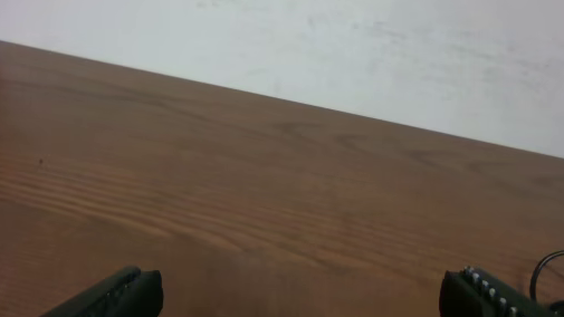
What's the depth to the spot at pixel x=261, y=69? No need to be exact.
60 cm

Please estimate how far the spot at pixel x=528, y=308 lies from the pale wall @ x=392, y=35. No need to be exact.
54 cm

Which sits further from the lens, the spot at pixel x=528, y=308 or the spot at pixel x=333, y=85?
the spot at pixel x=333, y=85

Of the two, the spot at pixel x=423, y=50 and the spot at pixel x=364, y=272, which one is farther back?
the spot at pixel x=423, y=50

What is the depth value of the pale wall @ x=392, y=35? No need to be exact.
55 cm

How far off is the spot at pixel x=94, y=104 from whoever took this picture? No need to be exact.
51 cm

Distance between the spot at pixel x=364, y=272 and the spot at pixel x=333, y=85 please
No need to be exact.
36 cm

